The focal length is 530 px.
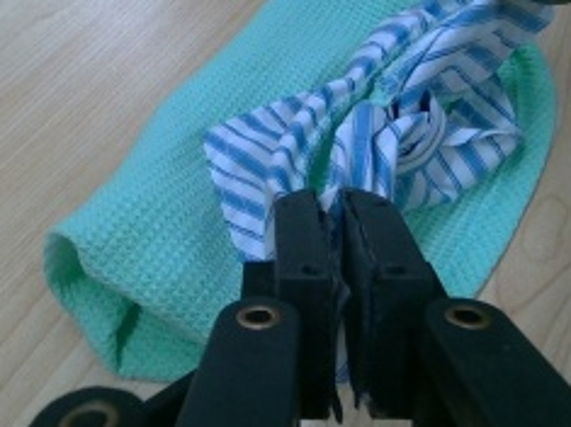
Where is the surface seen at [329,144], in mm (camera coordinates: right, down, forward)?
(14, -22, 170)

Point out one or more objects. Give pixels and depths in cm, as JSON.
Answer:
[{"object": "green waffle-weave cloth", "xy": [161, 241], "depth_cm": 15.2}, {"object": "blue-and-white striped cloth", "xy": [389, 120], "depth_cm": 15.7}]

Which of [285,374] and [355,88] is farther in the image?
[355,88]

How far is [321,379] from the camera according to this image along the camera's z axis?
0.264ft

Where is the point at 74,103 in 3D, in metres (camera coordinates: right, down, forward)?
(-0.086, -0.045, 0.211)

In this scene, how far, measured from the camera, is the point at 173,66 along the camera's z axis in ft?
0.708

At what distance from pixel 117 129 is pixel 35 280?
6.4cm

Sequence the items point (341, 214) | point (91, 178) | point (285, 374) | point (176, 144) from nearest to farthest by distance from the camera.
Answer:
point (285, 374), point (341, 214), point (176, 144), point (91, 178)

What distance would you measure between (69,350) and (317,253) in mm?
112

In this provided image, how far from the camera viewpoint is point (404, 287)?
0.076 m

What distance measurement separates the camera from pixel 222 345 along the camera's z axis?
0.067 metres

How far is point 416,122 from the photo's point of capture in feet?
0.507

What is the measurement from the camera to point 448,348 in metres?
0.065

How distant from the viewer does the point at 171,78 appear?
21.3 cm

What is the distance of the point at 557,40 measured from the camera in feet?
0.671

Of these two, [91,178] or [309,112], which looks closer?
[309,112]

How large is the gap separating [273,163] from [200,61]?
79 mm

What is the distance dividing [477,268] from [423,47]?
0.068 meters
